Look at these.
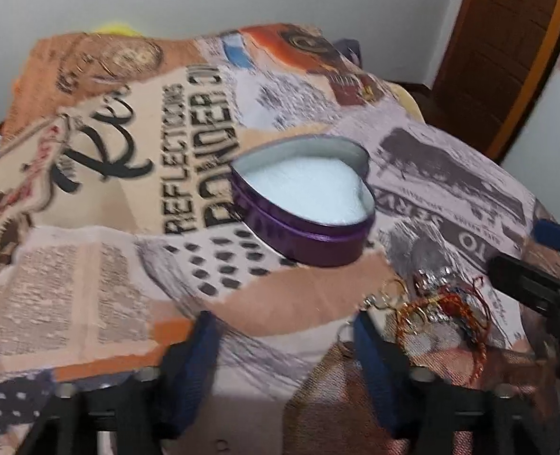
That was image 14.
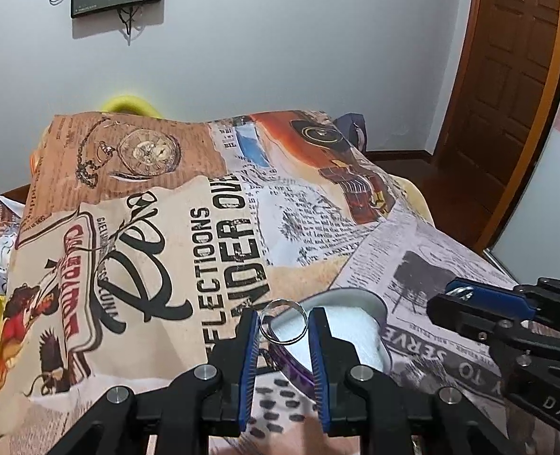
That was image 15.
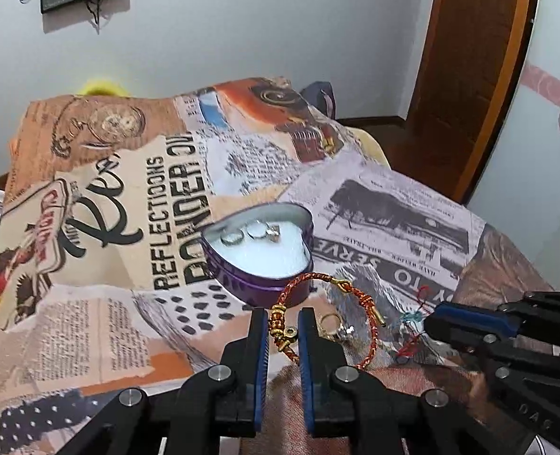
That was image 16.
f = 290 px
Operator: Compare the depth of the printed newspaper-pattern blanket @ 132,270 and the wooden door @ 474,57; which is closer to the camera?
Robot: printed newspaper-pattern blanket
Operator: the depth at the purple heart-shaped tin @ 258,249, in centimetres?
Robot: 24.6
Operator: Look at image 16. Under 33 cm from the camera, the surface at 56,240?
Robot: Yes
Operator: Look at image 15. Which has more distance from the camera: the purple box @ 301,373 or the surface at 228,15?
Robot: surface at 228,15
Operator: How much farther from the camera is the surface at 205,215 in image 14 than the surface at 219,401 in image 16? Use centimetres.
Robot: 13.3
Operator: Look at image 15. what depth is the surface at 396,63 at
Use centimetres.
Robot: 150.0
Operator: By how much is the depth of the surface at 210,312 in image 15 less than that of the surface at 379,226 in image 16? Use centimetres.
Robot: 4.0
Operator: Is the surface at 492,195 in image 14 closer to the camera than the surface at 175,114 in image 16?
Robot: Yes
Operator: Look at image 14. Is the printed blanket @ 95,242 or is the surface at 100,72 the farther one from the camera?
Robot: surface at 100,72
